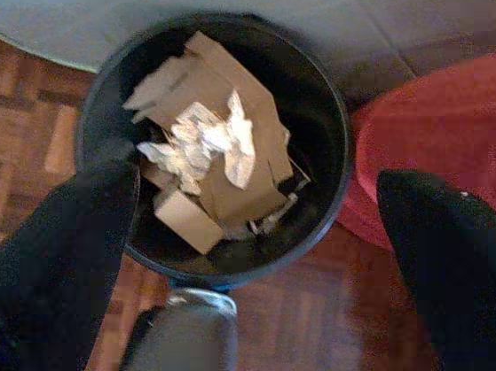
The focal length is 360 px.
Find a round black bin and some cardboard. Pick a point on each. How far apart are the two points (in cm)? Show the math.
Round black bin: at (107, 129), depth ≈ 42.8 cm
Cardboard: at (177, 211), depth ≈ 42.3 cm
Gap across the image ≈ 12.7 cm
Depth gap = 42.8 − 42.3 = 0.5 cm
Straight-line distance = √(gap across the image² + depth gap²) = √(12.7² + 0.5²) = 12.7 cm
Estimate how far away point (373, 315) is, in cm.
62.2
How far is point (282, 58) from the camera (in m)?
0.411
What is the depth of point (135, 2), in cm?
39.8
